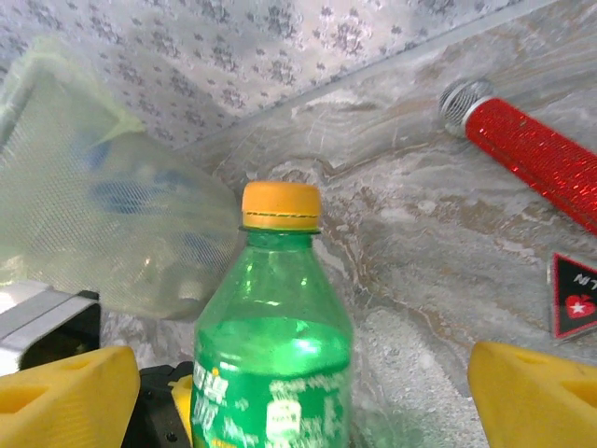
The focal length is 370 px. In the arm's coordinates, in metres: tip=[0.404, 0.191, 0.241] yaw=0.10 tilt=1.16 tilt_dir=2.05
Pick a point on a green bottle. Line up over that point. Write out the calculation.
Green bottle: at (274, 329)
Spot straight below the gripper: (521, 417)
Error right in the image ~ -0.023 m
Error up in the image ~ 0.015 m
Image right, in the arm's axes = (cos(yaw), sin(yaw)) = (cos(0.10), sin(0.10)) = (0.995, 0.100)
Image up, in the arm's axes = (-sin(yaw), cos(yaw)) = (-0.100, 0.995)
Move = error right * image right + error up * image up = -0.023 * (0.995, 0.100) + 0.015 * (-0.100, 0.995) = (-0.024, 0.013) m
Goal = tip + move = (0.404, 0.191) + (-0.024, 0.013) = (0.380, 0.204) m
Distance to move = sqrt((-0.024)**2 + 0.013**2) = 0.027 m
Lined up already (within 0.02 m)? 0.027 >= 0.02, so no
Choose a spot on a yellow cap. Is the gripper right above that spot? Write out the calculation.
Yellow cap: at (276, 205)
Spot straight below the gripper: (521, 417)
Error right in the image ~ -0.013 m
Error up in the image ~ 0.057 m
Image right, in the arm's axes = (cos(yaw), sin(yaw)) = (cos(0.10), sin(0.10)) = (0.995, 0.100)
Image up, in the arm's axes = (-sin(yaw), cos(yaw)) = (-0.100, 0.995)
Move = error right * image right + error up * image up = -0.013 * (0.995, 0.100) + 0.057 * (-0.100, 0.995) = (-0.019, 0.055) m
Goal = tip + move = (0.404, 0.191) + (-0.019, 0.055) = (0.385, 0.246) m
Distance to move = sqrt((-0.019)**2 + 0.055**2) = 0.058 m
Lined up (within 0.02 m)? 0.058 >= 0.02, so no
